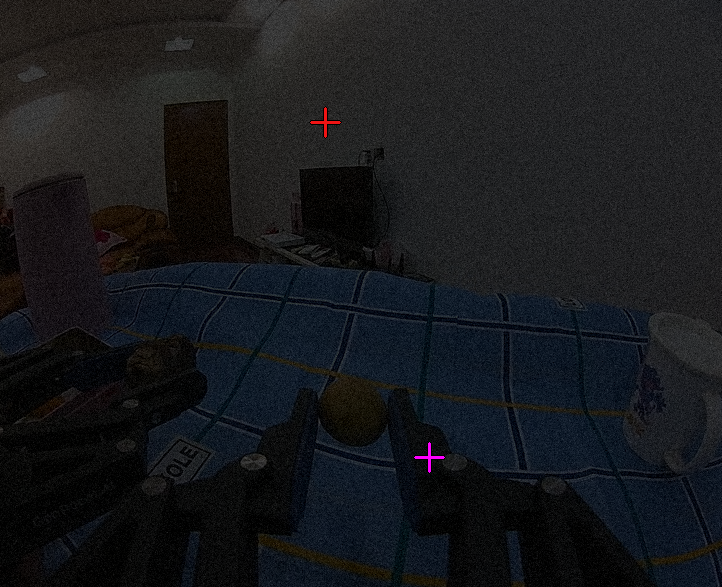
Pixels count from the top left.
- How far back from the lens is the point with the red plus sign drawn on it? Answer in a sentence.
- The depth is 213 centimetres.
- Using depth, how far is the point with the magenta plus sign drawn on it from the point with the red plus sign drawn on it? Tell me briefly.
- Somewhere around 241 centimetres.
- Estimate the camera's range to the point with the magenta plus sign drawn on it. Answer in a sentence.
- It's roughly 8 centimetres from the lens.
